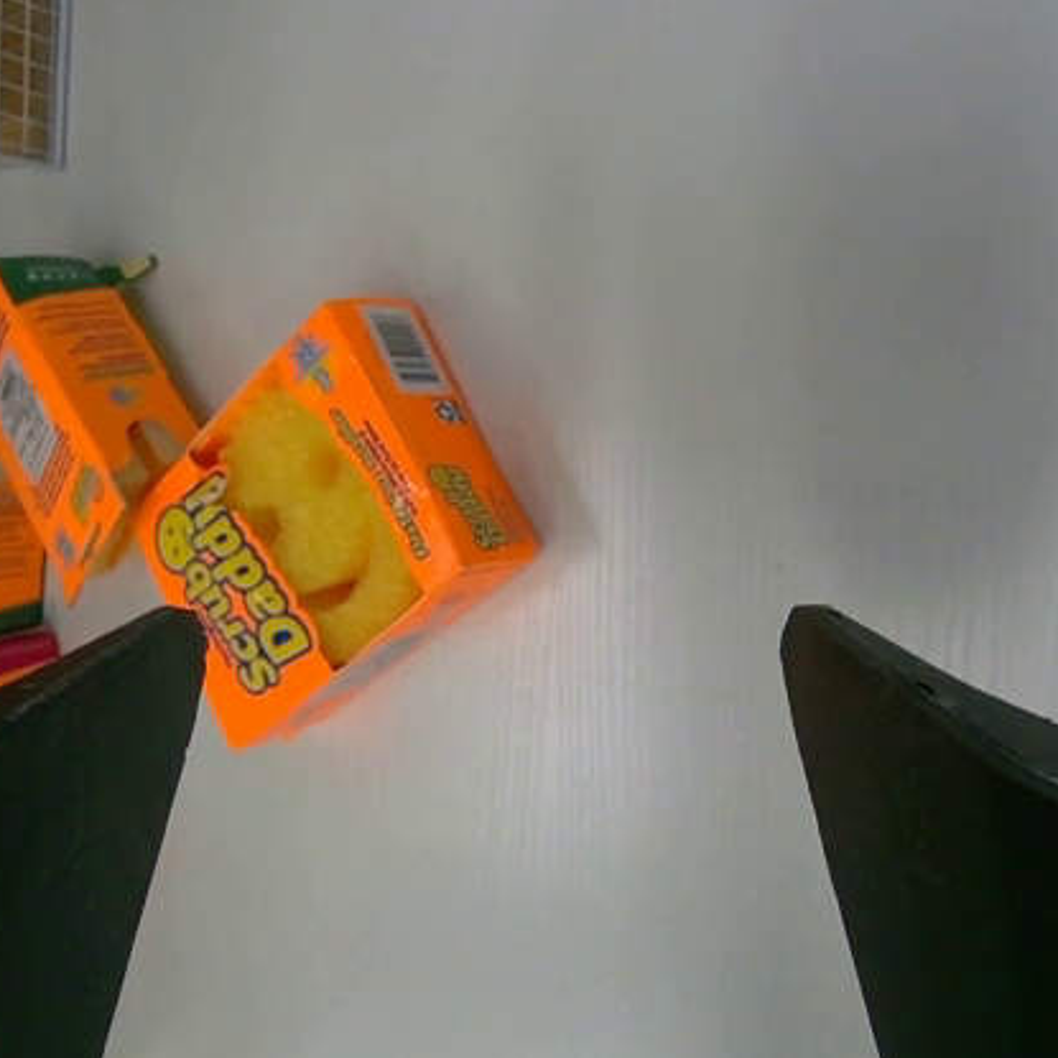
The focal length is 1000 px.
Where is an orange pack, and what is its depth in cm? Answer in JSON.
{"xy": [72, 393], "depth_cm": 38.3}
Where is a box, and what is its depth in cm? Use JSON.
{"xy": [363, 386], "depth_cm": 31.6}
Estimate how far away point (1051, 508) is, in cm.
24.8
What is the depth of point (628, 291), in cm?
31.0
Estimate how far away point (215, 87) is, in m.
0.410
